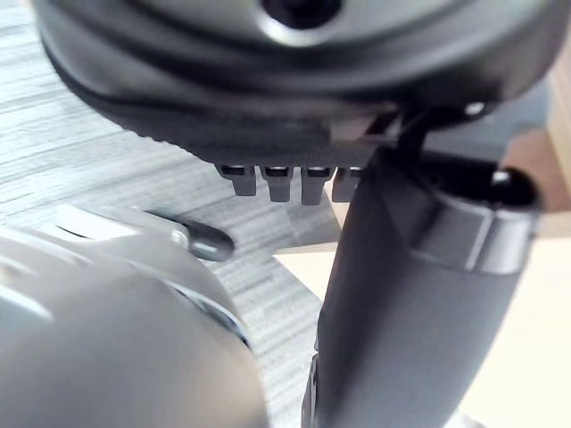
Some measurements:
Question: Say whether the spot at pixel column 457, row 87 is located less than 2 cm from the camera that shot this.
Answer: no

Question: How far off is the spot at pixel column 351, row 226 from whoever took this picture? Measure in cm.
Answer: 5.7 cm

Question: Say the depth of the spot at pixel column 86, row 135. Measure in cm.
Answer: 49.6 cm

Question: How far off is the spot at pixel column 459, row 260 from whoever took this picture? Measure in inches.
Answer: 1.6 in

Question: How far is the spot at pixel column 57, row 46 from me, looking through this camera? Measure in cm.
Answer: 4.4 cm

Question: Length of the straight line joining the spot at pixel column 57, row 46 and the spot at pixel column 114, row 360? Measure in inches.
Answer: 3.8 in

